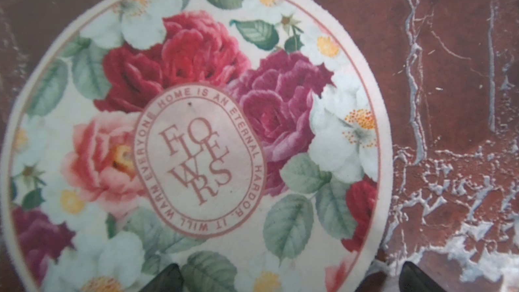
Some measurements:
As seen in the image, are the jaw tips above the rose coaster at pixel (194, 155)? No.
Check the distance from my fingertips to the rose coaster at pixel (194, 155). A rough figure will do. It measures 7 centimeters.
